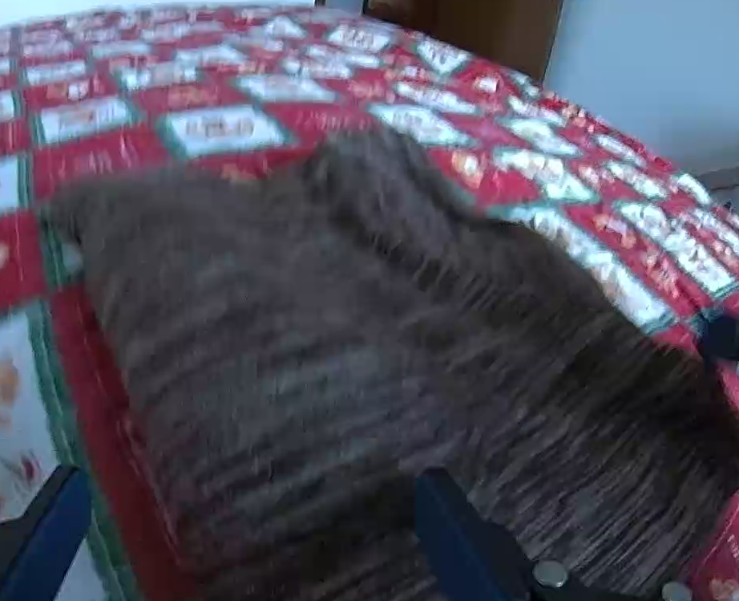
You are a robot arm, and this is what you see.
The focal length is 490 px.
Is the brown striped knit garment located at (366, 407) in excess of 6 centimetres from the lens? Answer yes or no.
Yes.
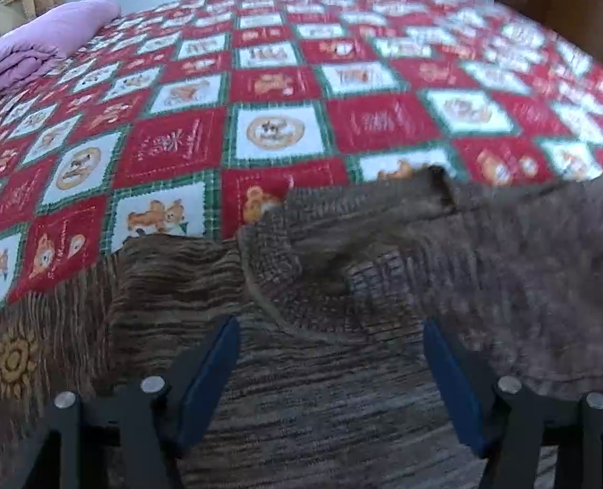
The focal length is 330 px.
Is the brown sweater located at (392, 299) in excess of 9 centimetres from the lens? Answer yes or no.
Yes.
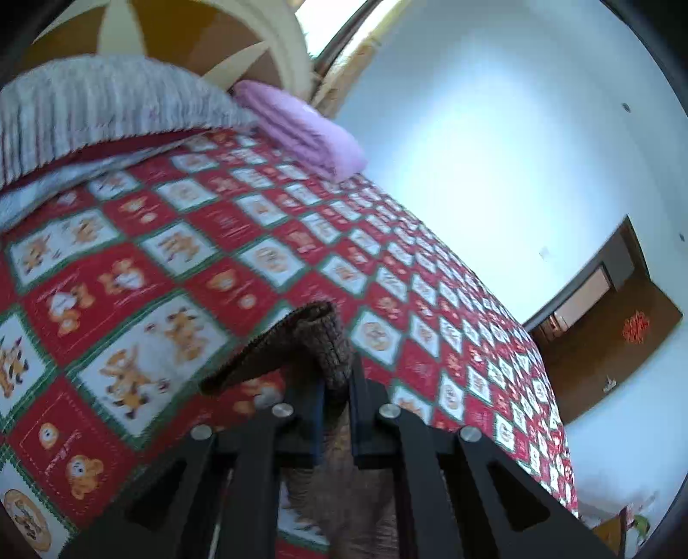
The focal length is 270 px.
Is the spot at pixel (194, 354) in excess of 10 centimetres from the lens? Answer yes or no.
Yes.
